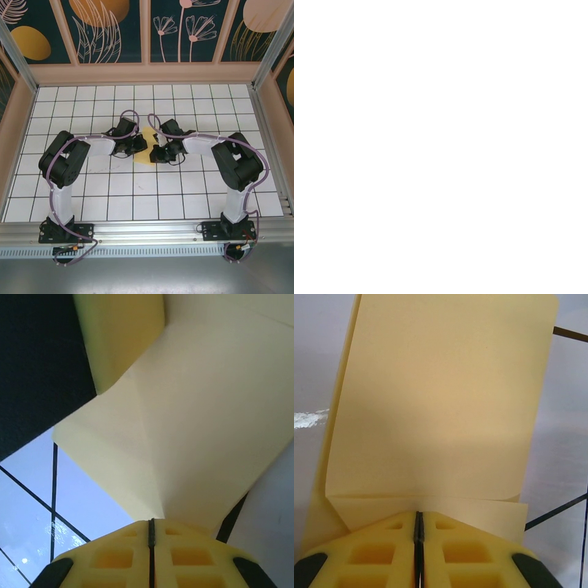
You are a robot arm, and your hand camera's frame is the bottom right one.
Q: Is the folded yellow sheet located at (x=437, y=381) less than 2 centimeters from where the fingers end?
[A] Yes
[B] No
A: B
